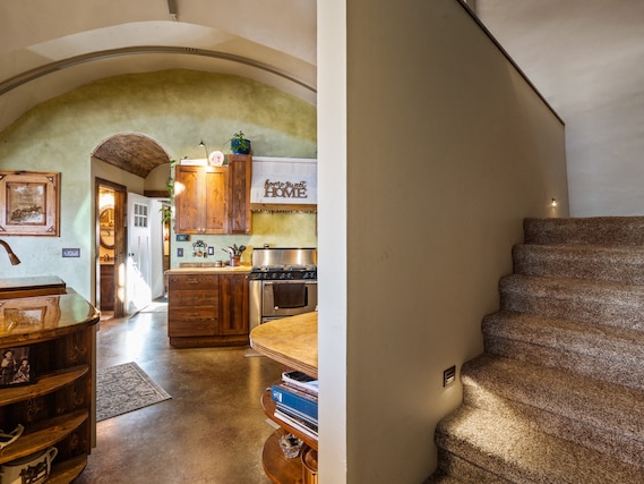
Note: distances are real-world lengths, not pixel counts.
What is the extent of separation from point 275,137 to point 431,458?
4593 millimetres

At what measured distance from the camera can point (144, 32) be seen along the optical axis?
396 cm

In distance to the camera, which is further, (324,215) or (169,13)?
(169,13)

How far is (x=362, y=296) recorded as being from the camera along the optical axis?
105cm

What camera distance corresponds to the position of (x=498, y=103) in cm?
202

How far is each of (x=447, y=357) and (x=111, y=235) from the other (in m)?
7.17

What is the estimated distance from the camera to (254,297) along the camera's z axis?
160 inches

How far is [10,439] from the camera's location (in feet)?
5.05

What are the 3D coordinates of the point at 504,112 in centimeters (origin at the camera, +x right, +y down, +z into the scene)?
(125, -88, 209)

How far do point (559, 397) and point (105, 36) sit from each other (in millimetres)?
5632

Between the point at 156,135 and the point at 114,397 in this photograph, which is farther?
the point at 156,135

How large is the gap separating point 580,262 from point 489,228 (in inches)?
27.0

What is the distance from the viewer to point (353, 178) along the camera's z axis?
102cm

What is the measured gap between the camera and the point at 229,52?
4.38m

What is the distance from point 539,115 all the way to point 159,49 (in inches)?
185

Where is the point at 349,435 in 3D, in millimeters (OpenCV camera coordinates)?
(91, 638, 1021)

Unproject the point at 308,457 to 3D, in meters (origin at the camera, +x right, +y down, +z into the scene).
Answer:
(-0.06, 0.91, 1.32)

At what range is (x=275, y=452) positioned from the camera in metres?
1.63

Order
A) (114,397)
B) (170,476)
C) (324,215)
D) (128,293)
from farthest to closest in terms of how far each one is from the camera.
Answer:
(128,293) → (114,397) → (170,476) → (324,215)

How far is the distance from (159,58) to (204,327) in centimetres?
383

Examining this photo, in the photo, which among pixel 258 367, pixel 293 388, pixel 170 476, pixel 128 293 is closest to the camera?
pixel 293 388

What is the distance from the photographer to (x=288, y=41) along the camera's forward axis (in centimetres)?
343

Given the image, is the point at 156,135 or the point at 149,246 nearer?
the point at 156,135
